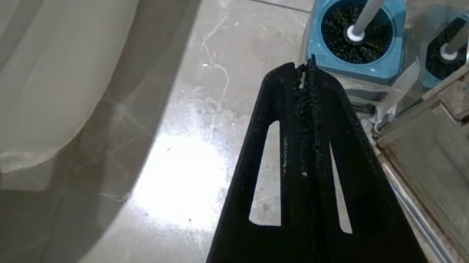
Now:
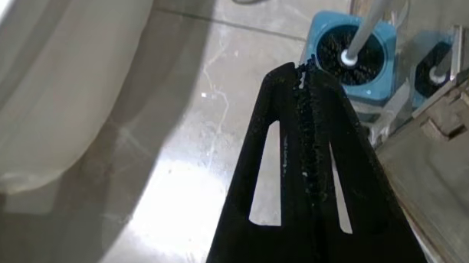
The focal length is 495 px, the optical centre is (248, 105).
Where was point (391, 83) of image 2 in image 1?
[400, 61]
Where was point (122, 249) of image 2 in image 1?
[120, 228]
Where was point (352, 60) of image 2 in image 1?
[358, 36]
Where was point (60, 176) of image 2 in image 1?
[55, 154]
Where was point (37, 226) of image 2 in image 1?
[34, 206]
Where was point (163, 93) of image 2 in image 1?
[161, 68]
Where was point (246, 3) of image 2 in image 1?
out of view
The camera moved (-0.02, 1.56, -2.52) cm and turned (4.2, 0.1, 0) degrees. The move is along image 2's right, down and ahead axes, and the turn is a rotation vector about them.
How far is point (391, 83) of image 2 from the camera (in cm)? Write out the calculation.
Match in image 1: (400, 61)
Lens distortion: small
Corrected for the turn = (400, 61) rotated by (-4.2, -0.1, 0) degrees = (398, 97)
Shift in y = 97 - 83 = 14 px
Pixels from centre = 97 - 105 = -8 px
Depth = (focal length * move down - pixels from centre * move ahead) / shift = (495 * 1.56 - (-8) * (-2.52)) / 14 = (772.2 - 20.16) / 14 = 752.04 / 14 = 53.7 cm
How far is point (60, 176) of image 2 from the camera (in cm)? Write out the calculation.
Match in image 1: (55, 154)
Lens distortion: small
Corrected for the turn = (55, 154) rotated by (-4.2, -0.1, 0) degrees = (52, 191)
Shift in y = 191 - 176 = 15 px
Pixels from centre = 191 - 105 = 86 px
Depth = (focal length * move down - pixels from centre * move ahead) / shift = (495 * 1.56 - 86 * (-2.52)) / 15 = (772.2 - (-216.72)) / 15 = 988.92 / 15 = 65.9 cm
